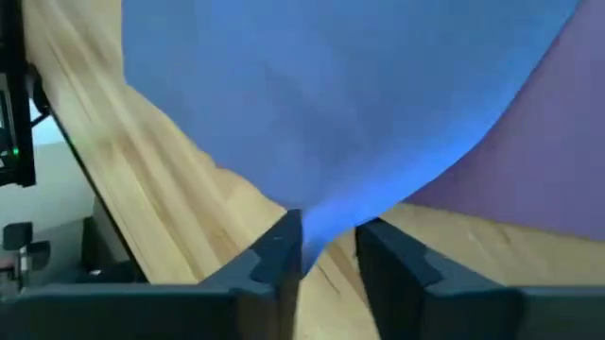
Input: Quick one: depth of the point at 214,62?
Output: 15.8 cm
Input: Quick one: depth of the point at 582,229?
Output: 8.1 cm
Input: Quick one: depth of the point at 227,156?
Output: 17.2 cm
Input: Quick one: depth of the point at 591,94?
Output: 7.3 cm
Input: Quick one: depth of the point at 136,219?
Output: 28.7 cm
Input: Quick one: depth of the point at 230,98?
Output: 15.7 cm
